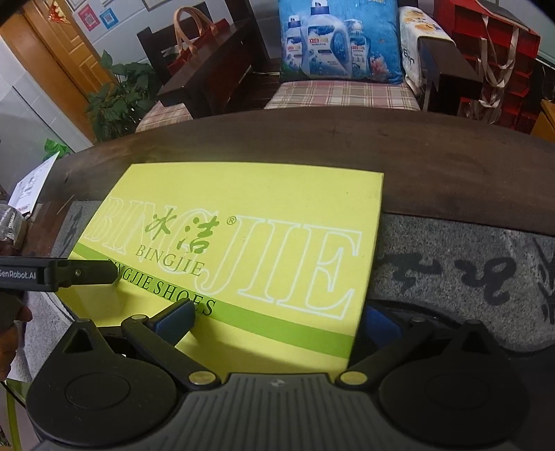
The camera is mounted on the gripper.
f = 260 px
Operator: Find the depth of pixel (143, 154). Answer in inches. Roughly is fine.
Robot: 13
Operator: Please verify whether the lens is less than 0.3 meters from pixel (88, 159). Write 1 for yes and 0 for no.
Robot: 0
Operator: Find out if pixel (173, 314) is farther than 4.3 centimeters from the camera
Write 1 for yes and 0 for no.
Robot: 1
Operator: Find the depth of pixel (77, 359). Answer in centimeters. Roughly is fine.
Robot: 5
